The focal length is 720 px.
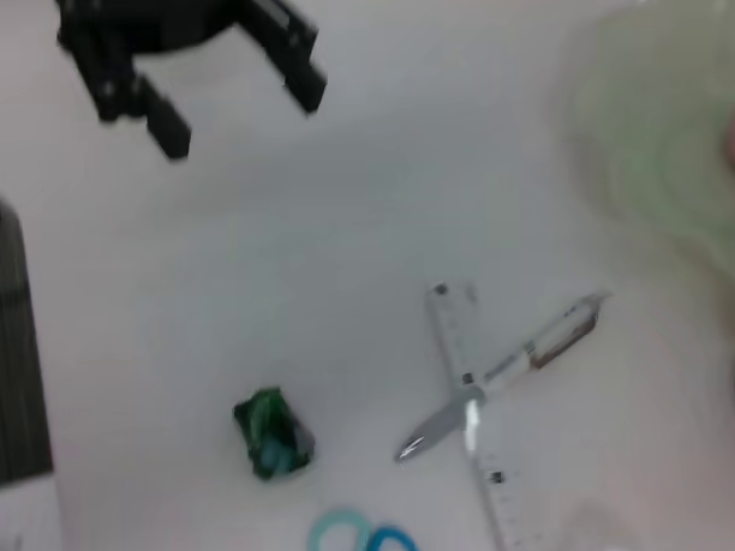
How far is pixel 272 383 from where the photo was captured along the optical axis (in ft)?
1.245

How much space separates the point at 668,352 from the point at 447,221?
13.9 cm

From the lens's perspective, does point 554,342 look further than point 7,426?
No

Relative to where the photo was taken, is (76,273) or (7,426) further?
(7,426)

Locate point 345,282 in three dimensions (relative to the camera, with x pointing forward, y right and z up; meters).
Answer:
(0.407, -0.012, -0.004)

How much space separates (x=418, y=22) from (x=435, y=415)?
283mm

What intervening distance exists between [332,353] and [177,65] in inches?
9.29

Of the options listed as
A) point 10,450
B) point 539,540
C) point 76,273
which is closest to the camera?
point 539,540

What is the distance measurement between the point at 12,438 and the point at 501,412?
0.968 metres

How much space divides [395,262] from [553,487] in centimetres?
14.6

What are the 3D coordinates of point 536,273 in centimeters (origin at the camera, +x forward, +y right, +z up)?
(40.9, 9.5, 0.1)

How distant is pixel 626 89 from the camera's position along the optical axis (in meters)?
0.463

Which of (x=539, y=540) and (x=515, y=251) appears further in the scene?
(x=515, y=251)

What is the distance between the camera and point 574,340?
1.274ft

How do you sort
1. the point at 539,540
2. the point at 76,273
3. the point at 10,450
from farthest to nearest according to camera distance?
the point at 10,450 → the point at 76,273 → the point at 539,540

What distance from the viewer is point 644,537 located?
34.3 cm

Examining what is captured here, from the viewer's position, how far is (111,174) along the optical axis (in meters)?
0.444

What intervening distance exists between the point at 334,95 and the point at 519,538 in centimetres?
28.9

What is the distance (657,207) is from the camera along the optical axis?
0.428 meters

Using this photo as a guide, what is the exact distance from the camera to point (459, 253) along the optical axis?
0.415 meters

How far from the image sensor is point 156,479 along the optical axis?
35.7cm

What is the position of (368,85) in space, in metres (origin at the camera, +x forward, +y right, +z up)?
(0.478, 0.000, 0.124)

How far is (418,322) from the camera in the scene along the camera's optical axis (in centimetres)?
39.5
